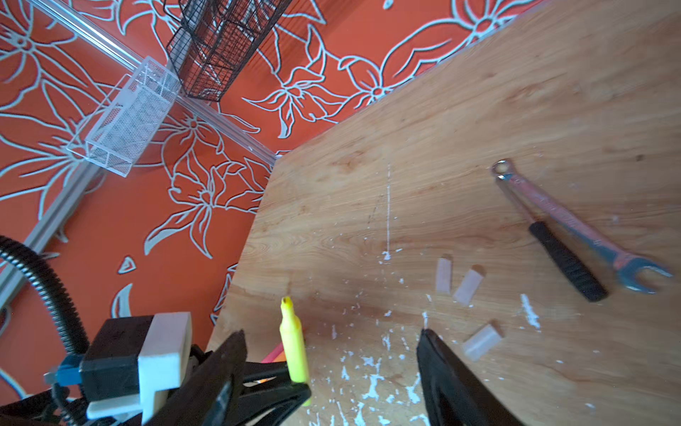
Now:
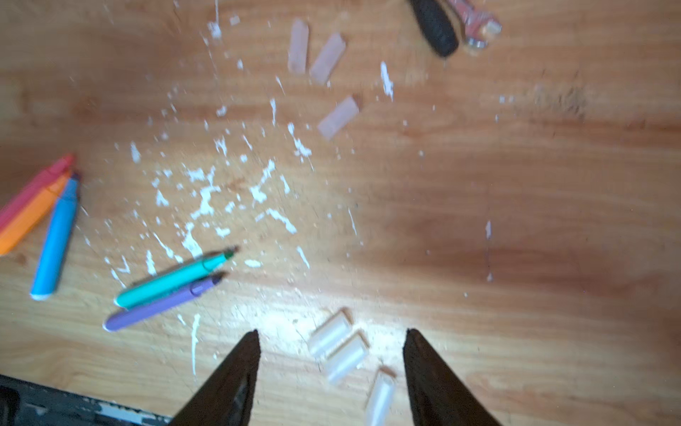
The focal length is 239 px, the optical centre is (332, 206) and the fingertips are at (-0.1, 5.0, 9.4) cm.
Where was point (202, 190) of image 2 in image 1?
[371, 375]
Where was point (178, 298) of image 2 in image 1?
out of view
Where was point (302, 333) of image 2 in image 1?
out of view
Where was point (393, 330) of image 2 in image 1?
out of view
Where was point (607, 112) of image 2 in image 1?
out of view
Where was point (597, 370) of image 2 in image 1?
out of view
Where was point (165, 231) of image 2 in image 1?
[344, 403]
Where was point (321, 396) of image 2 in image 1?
out of view
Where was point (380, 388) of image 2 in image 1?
out of view
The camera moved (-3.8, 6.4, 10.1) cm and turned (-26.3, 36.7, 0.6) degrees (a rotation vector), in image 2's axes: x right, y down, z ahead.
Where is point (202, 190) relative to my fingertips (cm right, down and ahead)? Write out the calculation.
In image 1: (371, 375)
Lens distortion: small, but non-square pixels can throw off triangulation
Depth by eye ≈ 22.7 cm
Right of the camera = (x - centre x) * depth / focal length = (202 - 332) * 22.7 / 239 = -12.3 cm
Down from the camera = (y - centre y) * depth / focal length = (190 - 206) * 22.7 / 239 = -1.5 cm
Offset = (right, down, depth) - fingertips = (-12.3, -1.5, 22.7) - (-0.1, 5.0, 9.4) = (-12.2, -6.5, 13.3) cm
Is that point where the fingertips would close? no
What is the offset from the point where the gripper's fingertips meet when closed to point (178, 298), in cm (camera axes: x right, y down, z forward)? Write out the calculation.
In image 1: out of view, so can't triangulate
Depth by eye ≈ 21.0 cm
Right of the camera ≈ -13.6 cm
Down from the camera ≈ 7.6 cm
Offset = (right, down, depth) - fingertips = (-13.6, 7.6, 21.0) - (-0.1, 5.0, 9.4) = (-13.5, 2.6, 11.6) cm
Is that point where the fingertips would close? no
